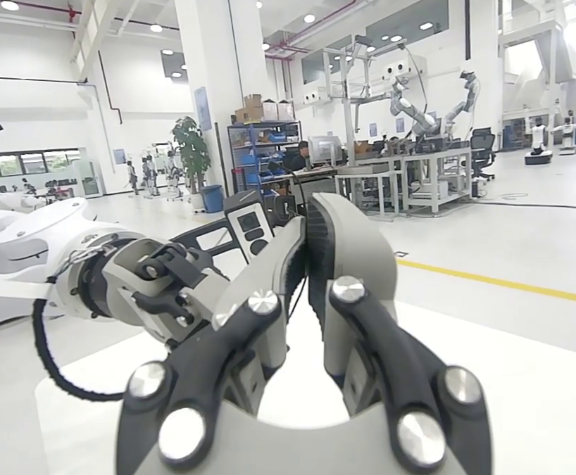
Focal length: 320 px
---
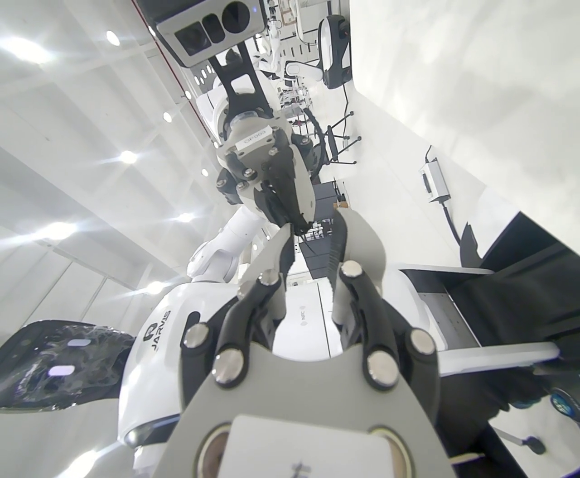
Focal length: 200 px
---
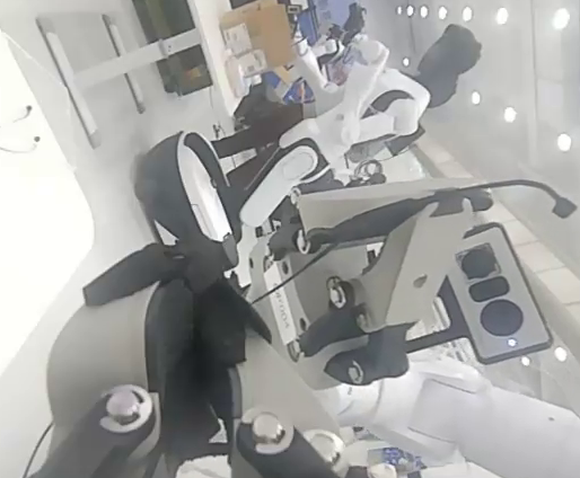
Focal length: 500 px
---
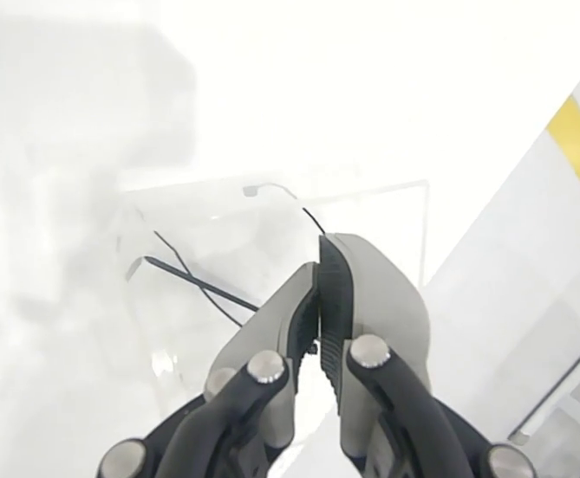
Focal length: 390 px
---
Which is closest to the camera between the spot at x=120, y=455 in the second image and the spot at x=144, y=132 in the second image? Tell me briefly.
It's the spot at x=120, y=455 in the second image.
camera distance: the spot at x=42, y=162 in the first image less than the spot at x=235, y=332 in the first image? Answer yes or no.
no
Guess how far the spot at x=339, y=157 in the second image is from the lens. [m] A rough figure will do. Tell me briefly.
I'd estimate 4.0 metres.
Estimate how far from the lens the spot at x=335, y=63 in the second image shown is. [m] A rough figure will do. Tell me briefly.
2.5 metres.
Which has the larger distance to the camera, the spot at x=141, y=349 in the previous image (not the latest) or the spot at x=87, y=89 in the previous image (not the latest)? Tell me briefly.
The spot at x=87, y=89 in the previous image (not the latest) is more distant.
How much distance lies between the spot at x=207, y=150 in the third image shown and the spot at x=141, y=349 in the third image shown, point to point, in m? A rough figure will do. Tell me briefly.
About 2.6 metres, straight-line.
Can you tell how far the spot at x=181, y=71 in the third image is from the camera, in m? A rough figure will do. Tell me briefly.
3.2 metres or so.
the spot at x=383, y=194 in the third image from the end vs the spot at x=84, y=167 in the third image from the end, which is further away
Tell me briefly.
The spot at x=84, y=167 in the third image from the end is the farther one.
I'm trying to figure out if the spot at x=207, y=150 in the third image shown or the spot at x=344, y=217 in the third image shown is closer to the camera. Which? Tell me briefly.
It's the spot at x=344, y=217 in the third image shown.
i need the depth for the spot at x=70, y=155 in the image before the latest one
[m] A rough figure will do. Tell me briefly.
Its depth is about 1.8 metres.
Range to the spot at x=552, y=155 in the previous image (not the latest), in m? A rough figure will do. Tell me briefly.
About 6.4 metres.
